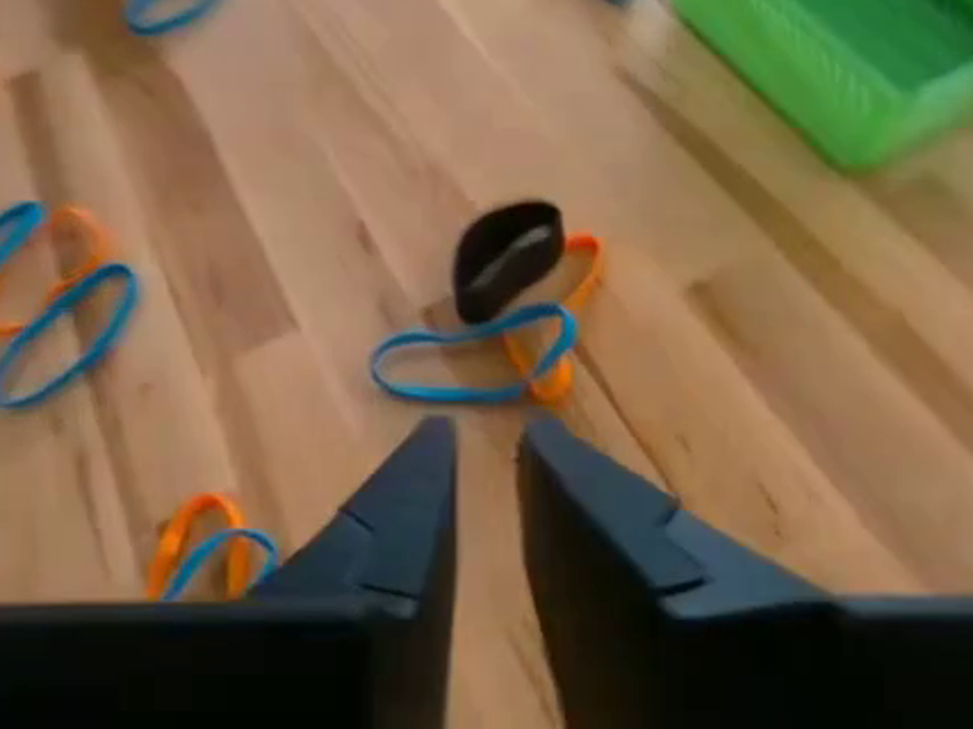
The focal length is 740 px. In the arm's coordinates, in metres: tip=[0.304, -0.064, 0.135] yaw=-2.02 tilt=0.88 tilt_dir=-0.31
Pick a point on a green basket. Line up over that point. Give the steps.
Green basket: pixel (894, 14)
Where the gripper would land: (532, 600)
Gap right in the picture ≈ 0.177 m
Gap up in the picture ≈ 0.242 m
Picture right, in the arm's axes = (cos(yaw), sin(yaw)) = (cos(-2.02), sin(-2.02)) = (-0.434, -0.901)
Picture up, in the arm's axes = (-sin(yaw), cos(yaw)) = (0.901, -0.434)
Move = gap right × picture right + gap up × picture up = 0.177 × (-0.434, -0.901) + 0.242 × (0.901, -0.434) = (0.141, -0.265) m
Goal = tip + move = (0.304, -0.064) + (0.141, -0.265) = (0.445, -0.329) m
Distance to move = √(0.141² + (-0.265)²) = 0.300 m
Lined up before the move (within 0.02 m)? 0.300 ≥ 0.02, so no
